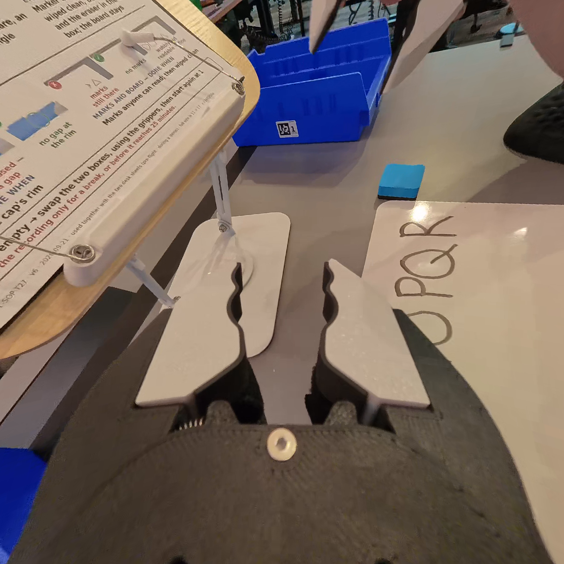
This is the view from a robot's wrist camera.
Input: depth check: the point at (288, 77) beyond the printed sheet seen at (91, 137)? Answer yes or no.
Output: Yes.
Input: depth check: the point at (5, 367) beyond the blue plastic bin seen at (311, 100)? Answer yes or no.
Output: Yes.
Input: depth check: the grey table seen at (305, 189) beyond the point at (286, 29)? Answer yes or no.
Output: No.
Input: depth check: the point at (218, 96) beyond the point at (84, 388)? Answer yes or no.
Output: No.
